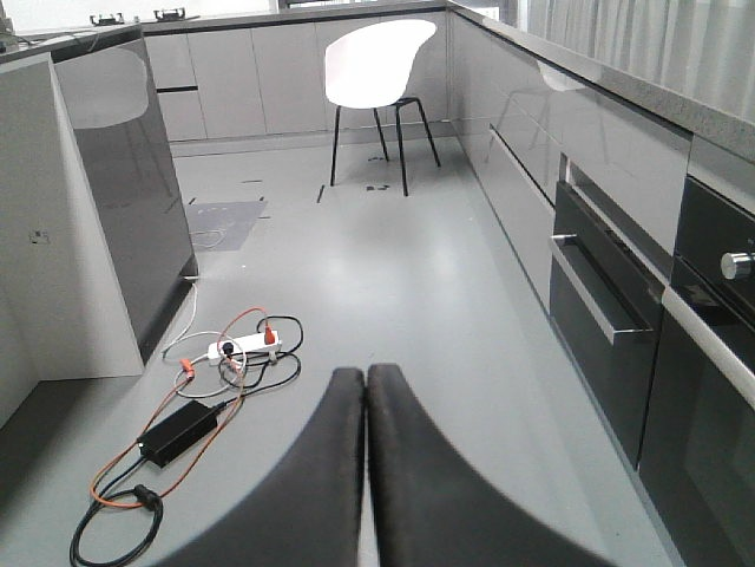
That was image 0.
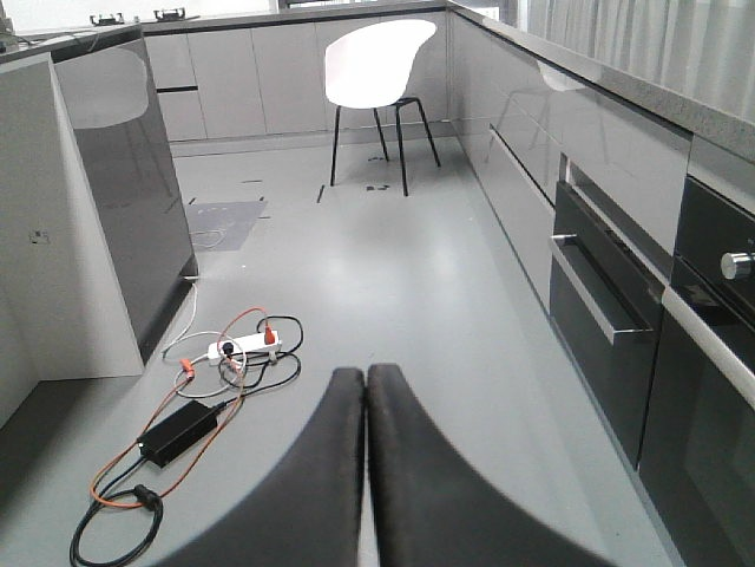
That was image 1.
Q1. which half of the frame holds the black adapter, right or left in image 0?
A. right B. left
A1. B. left

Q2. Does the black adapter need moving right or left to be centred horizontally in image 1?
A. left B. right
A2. B. right

